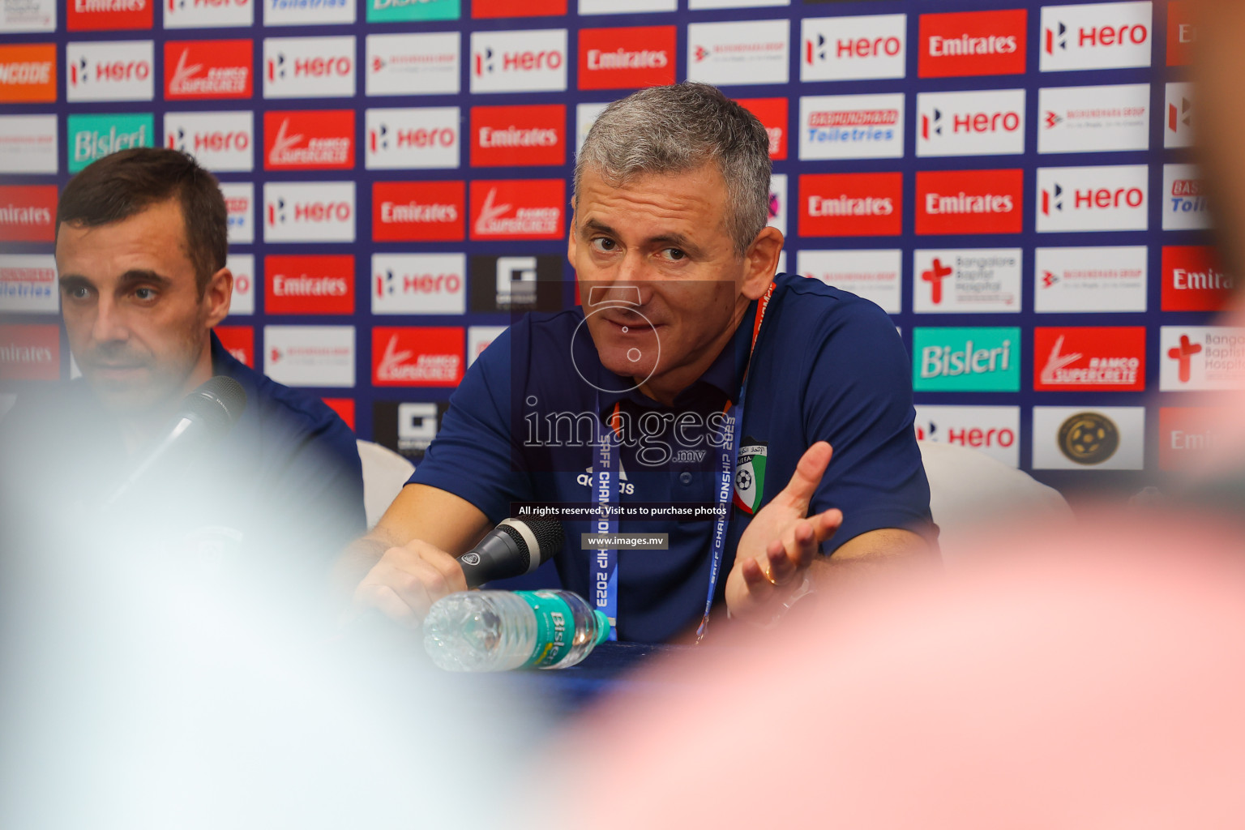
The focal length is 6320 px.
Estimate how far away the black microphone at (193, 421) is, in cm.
509.6
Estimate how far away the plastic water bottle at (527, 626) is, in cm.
503.8
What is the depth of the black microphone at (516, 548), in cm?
512.4
